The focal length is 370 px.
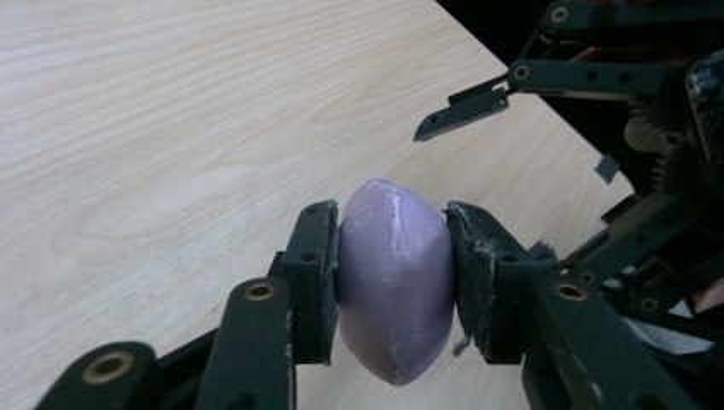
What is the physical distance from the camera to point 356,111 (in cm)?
30.1

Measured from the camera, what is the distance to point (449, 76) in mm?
386

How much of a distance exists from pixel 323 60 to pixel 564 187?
0.862 ft

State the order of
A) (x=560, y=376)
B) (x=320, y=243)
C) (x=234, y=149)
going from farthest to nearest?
(x=234, y=149), (x=320, y=243), (x=560, y=376)

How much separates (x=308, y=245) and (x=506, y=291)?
0.042 meters

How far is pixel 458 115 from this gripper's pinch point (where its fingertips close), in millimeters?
66

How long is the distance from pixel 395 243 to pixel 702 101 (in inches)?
4.70

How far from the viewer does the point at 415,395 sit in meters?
0.205

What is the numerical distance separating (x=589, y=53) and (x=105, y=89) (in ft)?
0.849

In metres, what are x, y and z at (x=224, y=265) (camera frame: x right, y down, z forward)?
(-0.074, 0.032, 0.199)

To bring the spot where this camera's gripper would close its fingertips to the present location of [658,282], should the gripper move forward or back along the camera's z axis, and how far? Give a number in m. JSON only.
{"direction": "forward", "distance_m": 0.024}

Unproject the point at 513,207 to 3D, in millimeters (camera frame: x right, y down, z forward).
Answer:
(130, 2, 320)

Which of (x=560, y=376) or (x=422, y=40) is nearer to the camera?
(x=560, y=376)

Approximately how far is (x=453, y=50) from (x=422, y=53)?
0.053 meters

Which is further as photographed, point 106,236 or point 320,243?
point 106,236

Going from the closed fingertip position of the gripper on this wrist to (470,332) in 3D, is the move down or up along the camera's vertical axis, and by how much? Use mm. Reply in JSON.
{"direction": "down", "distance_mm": 21}

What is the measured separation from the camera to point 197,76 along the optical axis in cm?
25.7

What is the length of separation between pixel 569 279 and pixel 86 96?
26.1cm

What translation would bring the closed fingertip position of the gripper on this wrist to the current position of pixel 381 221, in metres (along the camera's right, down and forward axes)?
(-0.005, -0.004, -0.027)

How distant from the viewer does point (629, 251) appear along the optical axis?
0.137 metres

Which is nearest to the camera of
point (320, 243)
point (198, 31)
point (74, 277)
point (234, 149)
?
point (320, 243)

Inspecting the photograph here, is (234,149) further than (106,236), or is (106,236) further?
(234,149)

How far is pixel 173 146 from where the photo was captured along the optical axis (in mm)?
222

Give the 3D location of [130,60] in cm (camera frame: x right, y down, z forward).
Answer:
(-15.2, -9.5, 24.1)

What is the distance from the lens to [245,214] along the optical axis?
0.718 feet

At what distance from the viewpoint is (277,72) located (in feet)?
0.948

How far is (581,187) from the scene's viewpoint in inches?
15.00
